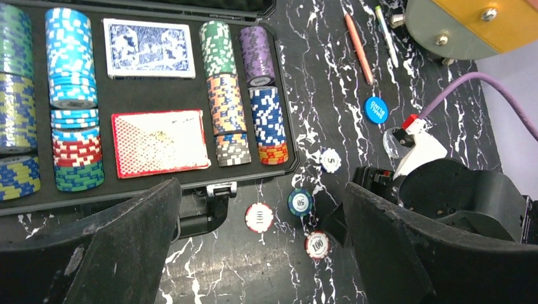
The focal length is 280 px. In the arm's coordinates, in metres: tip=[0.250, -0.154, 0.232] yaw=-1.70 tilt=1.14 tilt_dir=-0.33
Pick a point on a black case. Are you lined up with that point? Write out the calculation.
Black case: pixel (178, 94)
Going straight down, the gripper lands at: (193, 202)
Gap right in the picture ≈ -0.033 m
Gap up in the picture ≈ 0.119 m
Picture right, in the arm's axes = (cos(yaw), sin(yaw)) = (cos(-1.70), sin(-1.70)) = (-0.129, -0.992)
Picture up, in the arm's axes = (-sin(yaw), cos(yaw)) = (0.992, -0.129)
Move = gap right * picture right + gap up * picture up = -0.033 * (-0.129, -0.992) + 0.119 * (0.992, -0.129) = (0.122, 0.017) m
Target = tip + move = (0.250, -0.154) + (0.122, 0.017) = (0.372, -0.137) m
Length of the move = sqrt(0.122^2 + 0.017^2) = 0.123 m
Lined up (within 0.02 m)? 0.123 >= 0.02, so no
